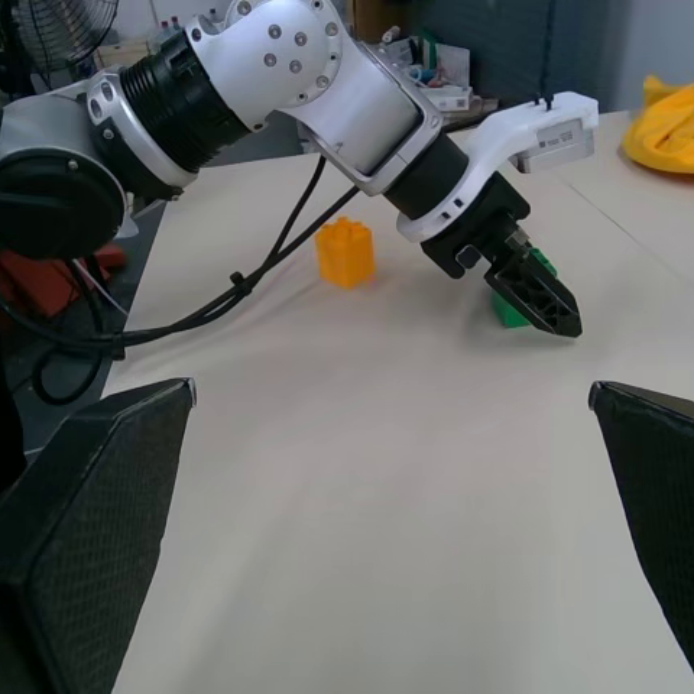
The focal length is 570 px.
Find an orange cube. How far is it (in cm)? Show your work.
Pixel: (344, 249)
Opposite edges: (342, 216), (348, 288)
Apparent span = √((348 - 342)² + (288 - 216)²) = 72 px
Real span ≈ 5.2 cm
Depth = focal length · real span / apparent span = 570 · 5.2 / 72 = 41.2 cm
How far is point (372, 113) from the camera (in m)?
0.287
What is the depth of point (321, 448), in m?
0.298
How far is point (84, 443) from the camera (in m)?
0.069
